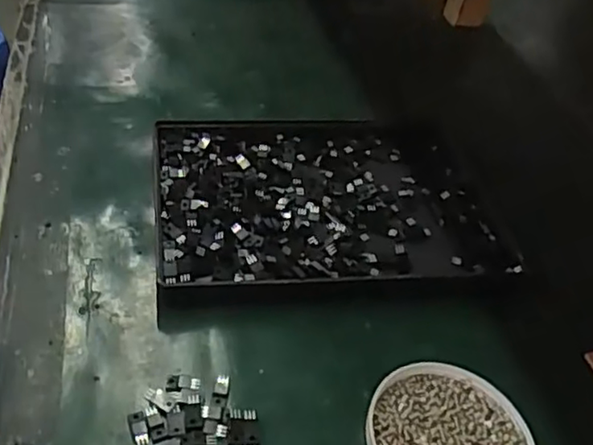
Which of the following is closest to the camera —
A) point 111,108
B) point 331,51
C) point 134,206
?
point 134,206

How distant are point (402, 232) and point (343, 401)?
0.169 metres

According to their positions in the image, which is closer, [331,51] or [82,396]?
[82,396]

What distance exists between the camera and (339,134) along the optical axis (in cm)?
61.2

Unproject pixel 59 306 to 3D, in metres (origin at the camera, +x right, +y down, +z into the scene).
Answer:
(-0.170, 0.061, 0.442)

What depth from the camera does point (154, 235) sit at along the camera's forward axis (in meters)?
0.503

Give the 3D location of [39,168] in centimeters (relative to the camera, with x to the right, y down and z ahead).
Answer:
(-23.0, -4.8, 54.0)

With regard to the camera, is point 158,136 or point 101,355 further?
point 158,136

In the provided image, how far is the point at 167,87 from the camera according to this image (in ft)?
2.168

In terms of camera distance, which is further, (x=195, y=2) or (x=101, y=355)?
(x=195, y=2)

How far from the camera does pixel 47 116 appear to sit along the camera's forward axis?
594 mm

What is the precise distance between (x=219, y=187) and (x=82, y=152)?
0.482 ft

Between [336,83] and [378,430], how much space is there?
438 millimetres

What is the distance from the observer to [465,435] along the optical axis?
42.3 cm

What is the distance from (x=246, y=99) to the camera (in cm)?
66.2

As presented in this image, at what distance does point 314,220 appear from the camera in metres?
0.532

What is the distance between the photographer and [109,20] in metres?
0.745

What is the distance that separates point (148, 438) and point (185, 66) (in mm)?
437

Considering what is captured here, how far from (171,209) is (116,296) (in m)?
0.090

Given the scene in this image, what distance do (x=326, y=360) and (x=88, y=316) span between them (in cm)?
17.1

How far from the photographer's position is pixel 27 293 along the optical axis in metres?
0.443

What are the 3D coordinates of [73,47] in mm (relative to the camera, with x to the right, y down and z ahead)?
(-251, -197, 671)

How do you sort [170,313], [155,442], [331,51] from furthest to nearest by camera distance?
[331,51], [170,313], [155,442]
